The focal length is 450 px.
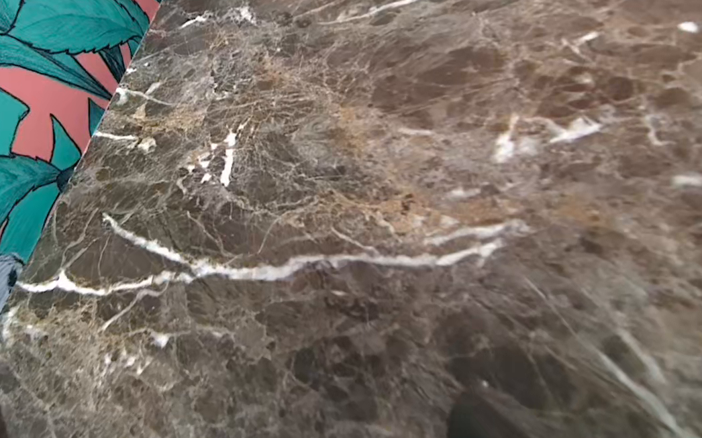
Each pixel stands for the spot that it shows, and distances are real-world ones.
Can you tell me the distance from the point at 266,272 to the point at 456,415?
0.140 meters

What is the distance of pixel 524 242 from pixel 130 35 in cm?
40.4

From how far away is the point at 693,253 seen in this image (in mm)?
209

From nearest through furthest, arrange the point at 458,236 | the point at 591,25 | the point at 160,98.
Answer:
1. the point at 458,236
2. the point at 591,25
3. the point at 160,98

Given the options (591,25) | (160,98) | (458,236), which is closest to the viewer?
(458,236)

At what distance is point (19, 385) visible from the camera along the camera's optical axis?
227mm

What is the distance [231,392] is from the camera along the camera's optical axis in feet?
0.687

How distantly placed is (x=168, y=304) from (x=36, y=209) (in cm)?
19.6

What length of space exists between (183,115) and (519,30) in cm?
21.1

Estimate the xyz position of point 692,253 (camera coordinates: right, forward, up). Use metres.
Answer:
(0.118, 0.209, -0.009)

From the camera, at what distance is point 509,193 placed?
0.761ft

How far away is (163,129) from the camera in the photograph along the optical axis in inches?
11.76

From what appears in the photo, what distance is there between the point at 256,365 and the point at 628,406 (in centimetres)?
13.4

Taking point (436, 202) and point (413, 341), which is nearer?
point (413, 341)

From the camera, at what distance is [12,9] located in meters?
0.285

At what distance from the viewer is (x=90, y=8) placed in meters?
0.362

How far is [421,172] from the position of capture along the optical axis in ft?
0.801

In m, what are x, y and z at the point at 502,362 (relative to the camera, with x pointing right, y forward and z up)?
(0.052, 0.201, -0.049)

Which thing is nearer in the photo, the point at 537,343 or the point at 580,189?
the point at 537,343

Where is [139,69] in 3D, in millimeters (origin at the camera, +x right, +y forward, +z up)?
(-175, 338, 117)

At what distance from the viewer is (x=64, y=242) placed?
0.268 meters

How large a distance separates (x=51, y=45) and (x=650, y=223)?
1.325ft
